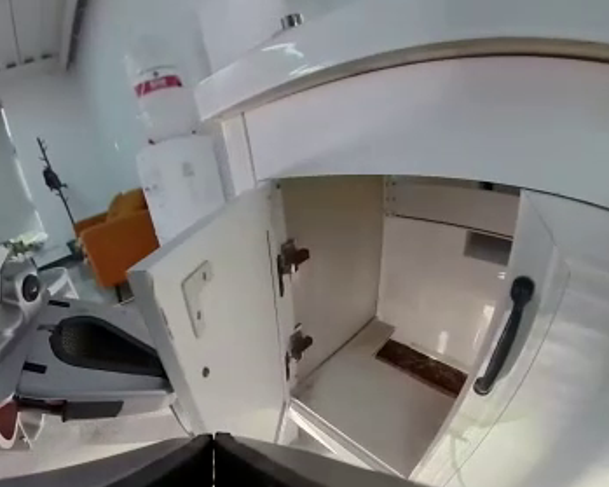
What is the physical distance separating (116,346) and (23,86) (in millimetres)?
4383

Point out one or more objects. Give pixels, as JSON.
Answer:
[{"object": "sink counter", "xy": [478, 48]}]

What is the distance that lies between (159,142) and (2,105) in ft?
11.214

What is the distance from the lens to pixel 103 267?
1.282 meters

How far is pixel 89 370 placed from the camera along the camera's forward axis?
0.106 metres

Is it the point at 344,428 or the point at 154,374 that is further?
the point at 344,428

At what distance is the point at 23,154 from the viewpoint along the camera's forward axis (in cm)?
210.8

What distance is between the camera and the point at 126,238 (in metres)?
1.383

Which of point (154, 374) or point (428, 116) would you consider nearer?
point (154, 374)

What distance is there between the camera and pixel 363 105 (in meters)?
0.241

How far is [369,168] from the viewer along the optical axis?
26.1cm

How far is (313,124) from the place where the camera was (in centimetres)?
28.2

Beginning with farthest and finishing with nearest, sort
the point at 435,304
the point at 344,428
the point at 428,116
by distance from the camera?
1. the point at 435,304
2. the point at 344,428
3. the point at 428,116

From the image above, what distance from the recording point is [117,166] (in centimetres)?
227.8

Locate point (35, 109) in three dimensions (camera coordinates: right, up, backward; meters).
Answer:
(-3.116, 1.974, -2.148)

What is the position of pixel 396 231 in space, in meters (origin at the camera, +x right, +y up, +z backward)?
(0.237, 0.035, -0.710)

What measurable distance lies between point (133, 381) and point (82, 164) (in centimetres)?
371.9

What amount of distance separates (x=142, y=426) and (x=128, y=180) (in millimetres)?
2342
